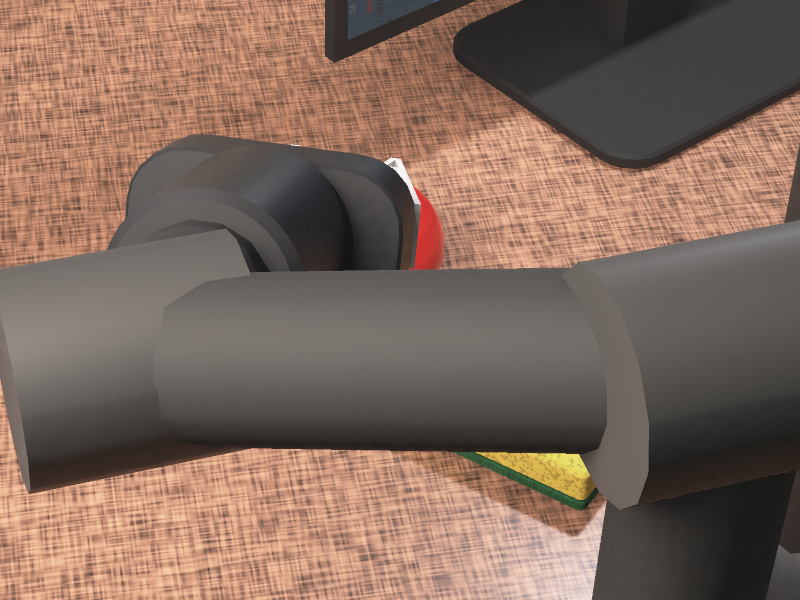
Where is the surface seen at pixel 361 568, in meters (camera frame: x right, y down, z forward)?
(-0.018, 0.124, 0.974)

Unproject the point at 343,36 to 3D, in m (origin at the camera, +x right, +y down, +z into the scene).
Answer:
(-0.030, -0.138, 1.104)

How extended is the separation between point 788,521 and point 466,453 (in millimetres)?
345

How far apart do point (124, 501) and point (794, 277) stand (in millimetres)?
590

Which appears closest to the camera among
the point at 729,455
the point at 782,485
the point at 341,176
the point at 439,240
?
the point at 729,455

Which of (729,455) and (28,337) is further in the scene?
(28,337)

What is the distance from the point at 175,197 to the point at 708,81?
2.354 feet

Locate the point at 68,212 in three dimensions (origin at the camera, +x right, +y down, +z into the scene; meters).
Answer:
(-0.184, -0.049, 1.170)

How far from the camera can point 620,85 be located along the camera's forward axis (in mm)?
1258

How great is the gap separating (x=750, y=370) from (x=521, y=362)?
5.3 centimetres

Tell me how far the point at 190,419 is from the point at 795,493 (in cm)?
25.4

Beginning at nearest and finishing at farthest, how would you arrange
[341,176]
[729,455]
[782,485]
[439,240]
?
[729,455] < [782,485] < [341,176] < [439,240]

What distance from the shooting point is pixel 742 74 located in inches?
50.00

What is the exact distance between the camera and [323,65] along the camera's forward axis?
1.285 meters

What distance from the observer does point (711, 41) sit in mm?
1297

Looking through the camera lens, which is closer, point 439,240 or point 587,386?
point 587,386

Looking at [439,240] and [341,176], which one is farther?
[439,240]

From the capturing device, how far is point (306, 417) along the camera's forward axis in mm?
501

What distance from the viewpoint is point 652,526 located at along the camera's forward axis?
19.56 inches

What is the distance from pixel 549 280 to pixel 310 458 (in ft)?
1.812

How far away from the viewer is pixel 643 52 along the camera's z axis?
1286 millimetres

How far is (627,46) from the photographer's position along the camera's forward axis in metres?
1.290

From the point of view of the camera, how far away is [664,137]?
121.9cm
